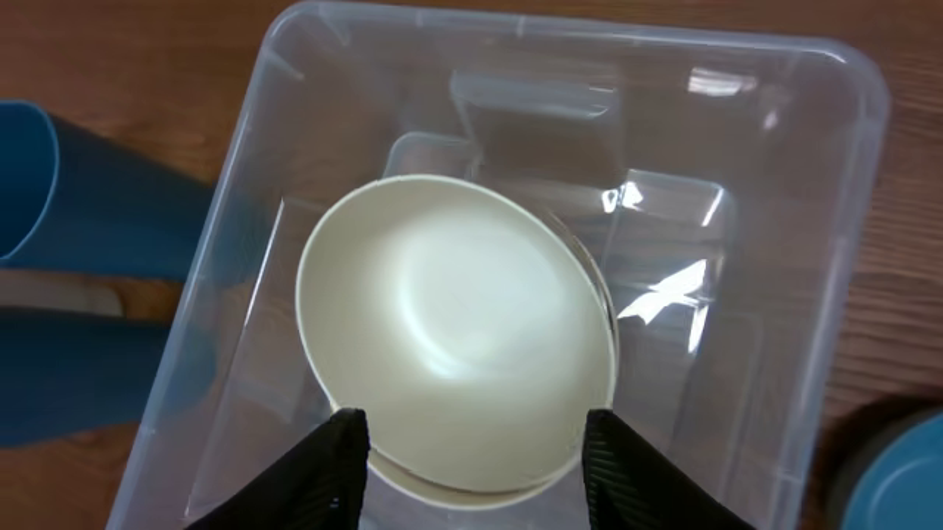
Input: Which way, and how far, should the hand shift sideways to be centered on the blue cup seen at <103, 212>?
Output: 200 millimetres to the left
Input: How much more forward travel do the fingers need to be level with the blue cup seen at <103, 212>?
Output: 174 millimetres
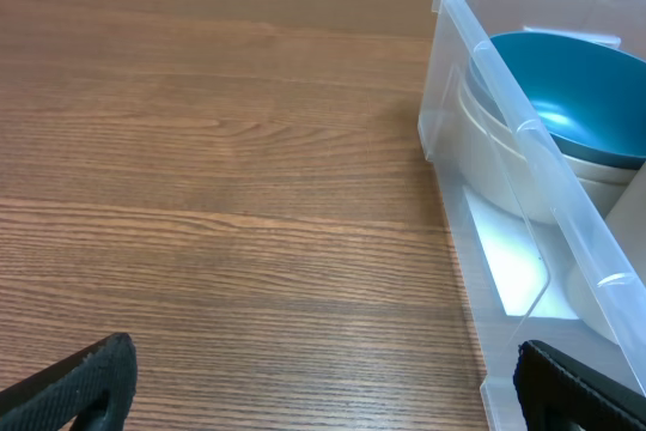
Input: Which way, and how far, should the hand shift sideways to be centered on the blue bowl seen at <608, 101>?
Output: 243 millimetres to the right
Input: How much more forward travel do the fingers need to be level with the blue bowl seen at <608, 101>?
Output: 276 millimetres
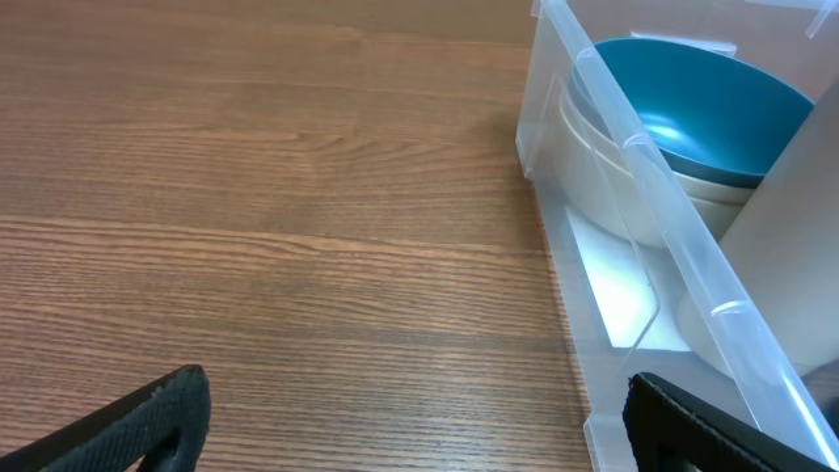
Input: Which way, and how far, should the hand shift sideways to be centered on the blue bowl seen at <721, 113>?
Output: 240 millimetres to the right
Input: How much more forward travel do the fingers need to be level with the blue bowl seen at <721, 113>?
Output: 277 millimetres
